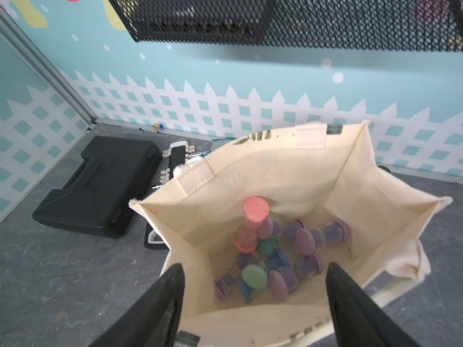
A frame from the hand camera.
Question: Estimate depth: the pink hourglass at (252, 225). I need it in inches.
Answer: 12.8 inches

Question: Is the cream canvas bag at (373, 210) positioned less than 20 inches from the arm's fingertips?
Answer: yes

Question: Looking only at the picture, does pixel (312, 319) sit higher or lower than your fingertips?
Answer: lower

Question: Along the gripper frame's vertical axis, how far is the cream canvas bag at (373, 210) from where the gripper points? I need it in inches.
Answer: 2.7 inches down

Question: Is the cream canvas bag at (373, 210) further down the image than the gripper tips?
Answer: no

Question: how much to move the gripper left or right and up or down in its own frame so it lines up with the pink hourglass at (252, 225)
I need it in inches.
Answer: 0.4 inches to the left; 5.4 inches down

